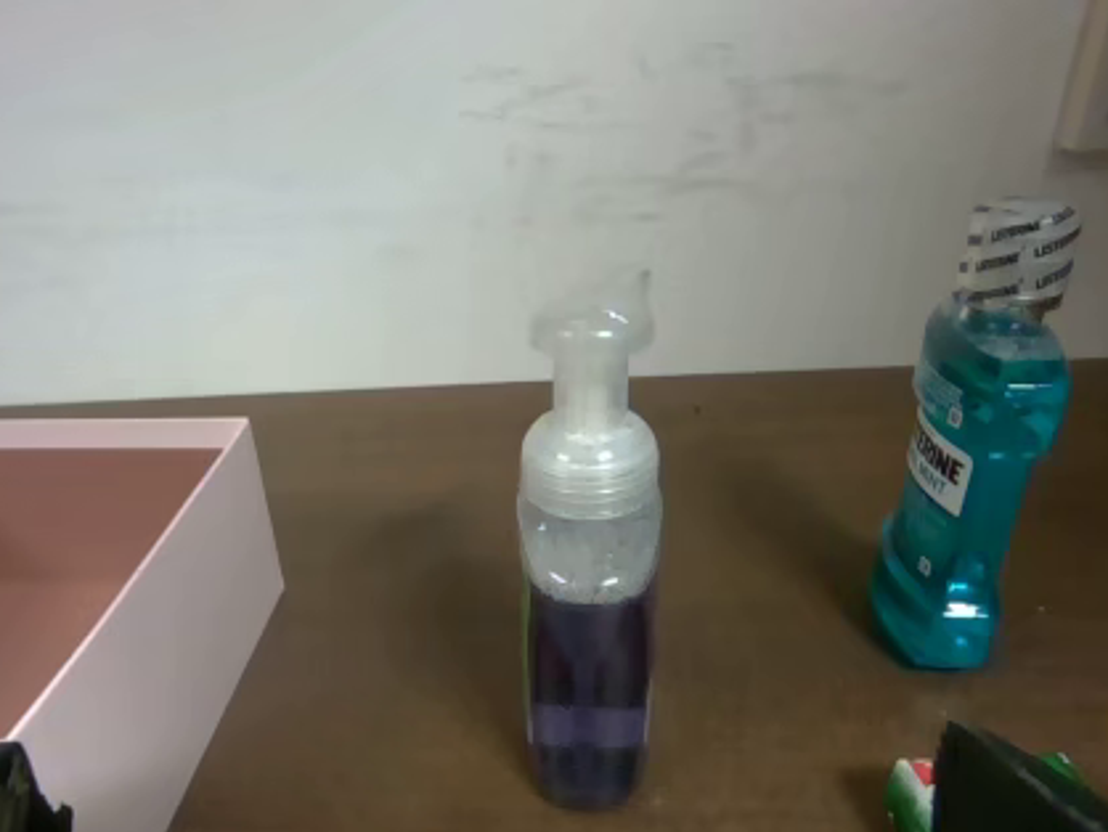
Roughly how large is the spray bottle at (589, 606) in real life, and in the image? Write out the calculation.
True span ~ 16.9 cm
Edges: (589, 298), (589, 806)
Apparent span = 806 - 298 = 508 px
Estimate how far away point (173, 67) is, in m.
0.537
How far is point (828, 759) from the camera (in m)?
0.308
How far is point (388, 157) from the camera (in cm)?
55.7
